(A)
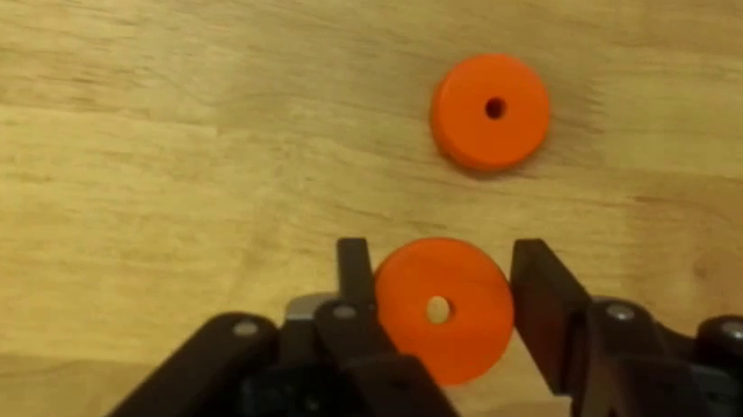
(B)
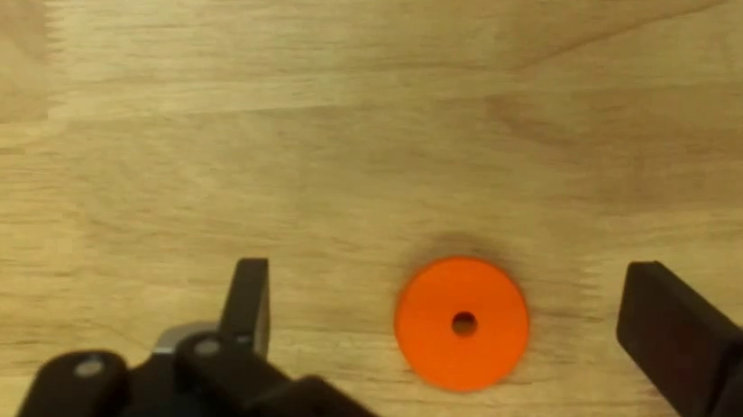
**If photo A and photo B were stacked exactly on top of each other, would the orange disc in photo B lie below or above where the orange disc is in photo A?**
below

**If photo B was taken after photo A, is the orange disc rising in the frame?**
no

